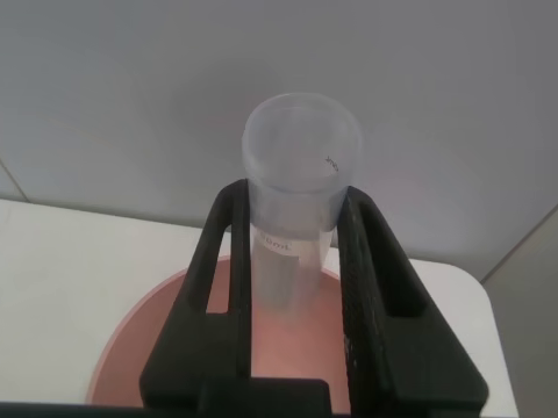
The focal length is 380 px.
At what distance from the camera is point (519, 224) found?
0.277 meters

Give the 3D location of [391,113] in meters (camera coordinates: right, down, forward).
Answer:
(0.063, -0.054, 0.217)

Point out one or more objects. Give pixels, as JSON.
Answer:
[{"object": "emptied yellow tube", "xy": [301, 199]}]

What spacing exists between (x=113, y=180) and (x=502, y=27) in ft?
0.853

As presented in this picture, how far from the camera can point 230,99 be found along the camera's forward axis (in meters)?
0.219

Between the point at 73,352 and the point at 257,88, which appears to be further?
the point at 73,352

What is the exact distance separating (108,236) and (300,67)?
0.202 m

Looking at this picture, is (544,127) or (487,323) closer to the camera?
(544,127)

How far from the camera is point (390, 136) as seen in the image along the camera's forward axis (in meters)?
0.229

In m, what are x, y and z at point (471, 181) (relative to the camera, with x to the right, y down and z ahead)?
(0.125, -0.018, 0.250)

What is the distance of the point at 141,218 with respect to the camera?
315 mm

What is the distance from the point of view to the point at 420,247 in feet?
1.005

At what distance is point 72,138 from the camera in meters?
0.255

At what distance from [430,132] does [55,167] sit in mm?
266

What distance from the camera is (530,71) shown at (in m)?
0.192

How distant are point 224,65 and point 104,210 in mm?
181

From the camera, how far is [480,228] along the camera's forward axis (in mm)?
283
